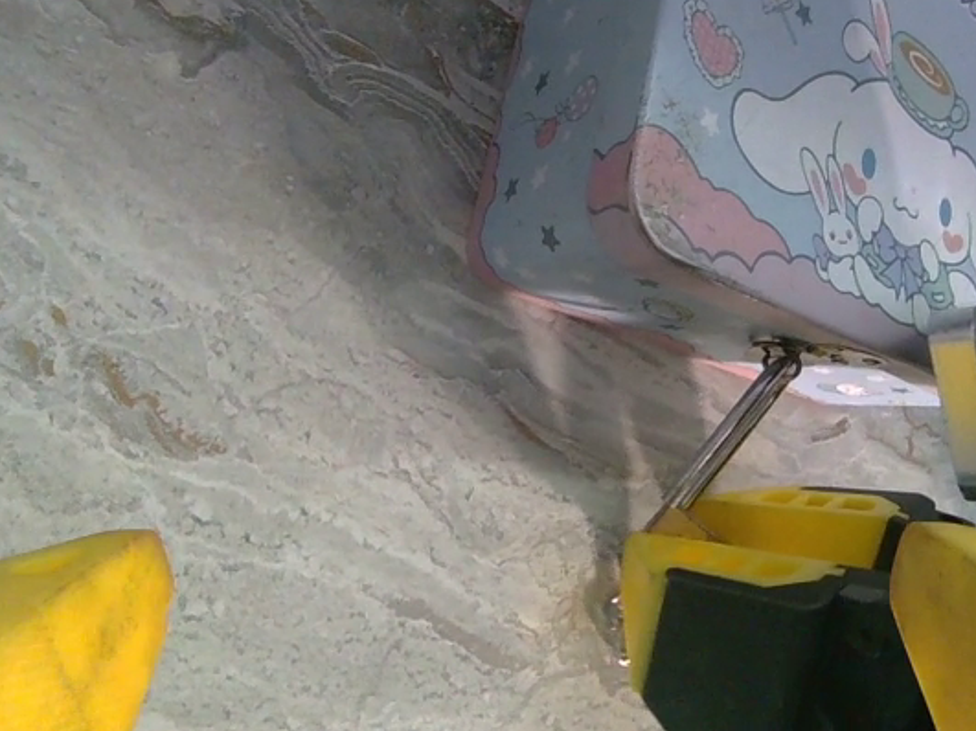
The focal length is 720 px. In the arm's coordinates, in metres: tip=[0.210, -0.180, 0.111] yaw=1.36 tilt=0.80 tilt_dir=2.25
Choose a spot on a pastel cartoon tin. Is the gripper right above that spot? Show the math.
Pastel cartoon tin: pixel (804, 92)
Where the gripper would land: (307, 490)
Offset right in the image: about 0.089 m
Offset up in the image: about 0.094 m
Image right, in the arm's axes = (cos(yaw), sin(yaw)) = (cos(1.36), sin(1.36)) = (0.209, 0.978)
Image up, in the arm's axes = (-sin(yaw), cos(yaw)) = (-0.978, 0.209)
Move = offset right * image right + offset up * image up = 0.089 * (0.209, 0.978) + 0.094 * (-0.978, 0.209) = (-0.073, 0.107) m
New position = tip + move = (0.210, -0.180) + (-0.073, 0.107) = (0.137, -0.073) m
Distance to move = sqrt((-0.073)^2 + 0.107^2) = 0.130 m
Lined up (within 0.02 m)? 0.130 >= 0.02, so no
